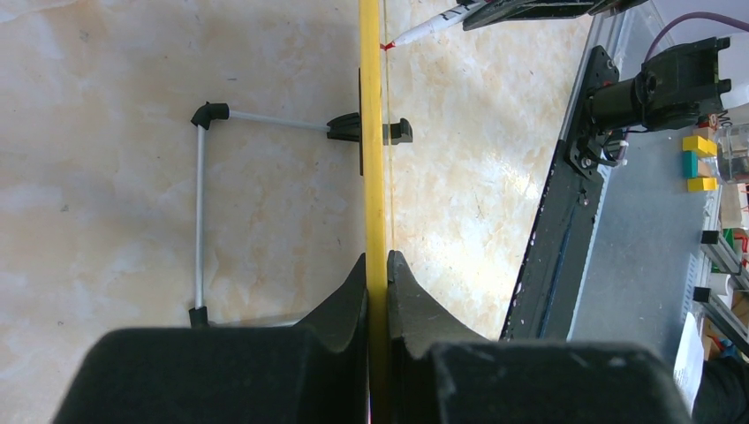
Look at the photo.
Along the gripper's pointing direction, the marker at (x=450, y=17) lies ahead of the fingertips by 17.7 centimetres.
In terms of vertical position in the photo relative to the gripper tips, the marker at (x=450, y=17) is further up.
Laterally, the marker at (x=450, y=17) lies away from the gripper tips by 4.6 centimetres to the right.
